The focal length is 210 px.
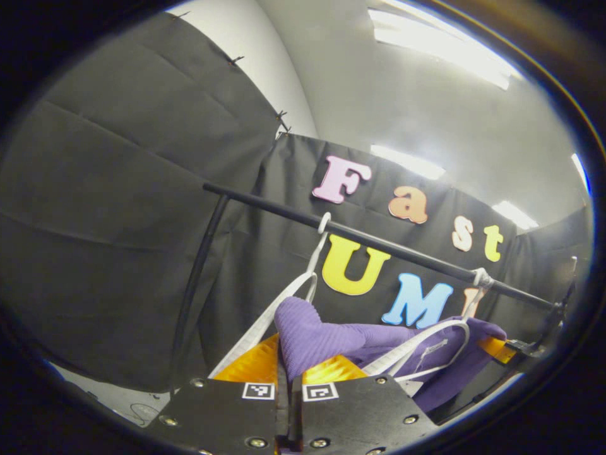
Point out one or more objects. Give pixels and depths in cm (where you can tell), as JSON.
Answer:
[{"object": "black rail", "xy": [386, 243], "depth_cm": 29.4}, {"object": "sweater", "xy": [335, 341]}, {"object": "white hanger", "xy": [404, 348]}]

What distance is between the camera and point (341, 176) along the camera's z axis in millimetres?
1200

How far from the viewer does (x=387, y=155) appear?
3290mm

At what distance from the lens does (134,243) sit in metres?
0.589

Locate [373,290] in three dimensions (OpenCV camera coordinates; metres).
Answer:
(0.368, 0.363, 0.950)

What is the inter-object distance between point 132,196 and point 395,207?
4.367ft

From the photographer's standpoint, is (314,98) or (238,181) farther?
(314,98)

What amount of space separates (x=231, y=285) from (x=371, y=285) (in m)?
0.718

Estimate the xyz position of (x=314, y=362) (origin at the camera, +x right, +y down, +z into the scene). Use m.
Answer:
(0.008, 0.083, 0.087)

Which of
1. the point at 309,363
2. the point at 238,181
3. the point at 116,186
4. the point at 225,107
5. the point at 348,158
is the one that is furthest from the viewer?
the point at 348,158

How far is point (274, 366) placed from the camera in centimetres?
8.4

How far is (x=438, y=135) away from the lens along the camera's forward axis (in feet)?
7.092

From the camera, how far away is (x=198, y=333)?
855 mm

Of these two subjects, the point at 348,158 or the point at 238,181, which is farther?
the point at 348,158

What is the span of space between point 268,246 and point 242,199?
67.2cm

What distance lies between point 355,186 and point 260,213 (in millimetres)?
592

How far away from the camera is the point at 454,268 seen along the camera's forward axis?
24.2 cm

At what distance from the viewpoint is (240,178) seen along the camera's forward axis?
3.636 ft
